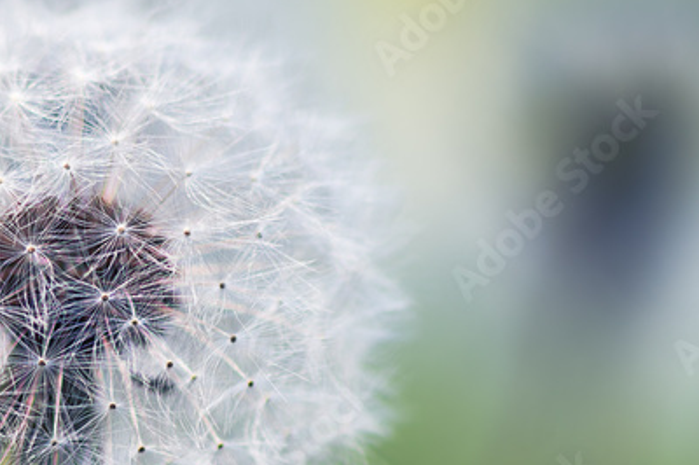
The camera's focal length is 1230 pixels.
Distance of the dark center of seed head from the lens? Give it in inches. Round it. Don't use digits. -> three inches
